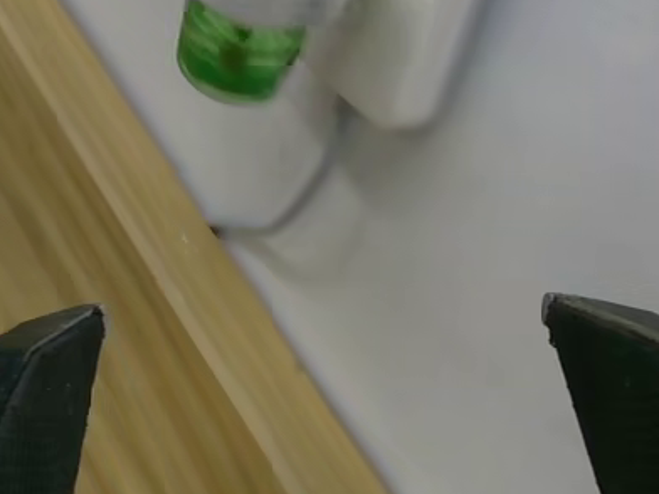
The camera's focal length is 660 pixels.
Prompt: The point at 342,367: less than 90cm from camera?
(1) No (2) Yes
Response: 2

Prompt: How far into the scene is the point at 173,316, counting from the camera?
(1) 38.6cm (2) 17.9cm
Response: 1

Prompt: For this image, is the camera closer to the point at 400,103 or not, when compared with the point at 111,430?
(1) Yes (2) No
Response: 1

Prompt: Need to know the nearer one: the point at 263,24 or the point at 41,293.
(1) the point at 263,24 (2) the point at 41,293
Response: 1

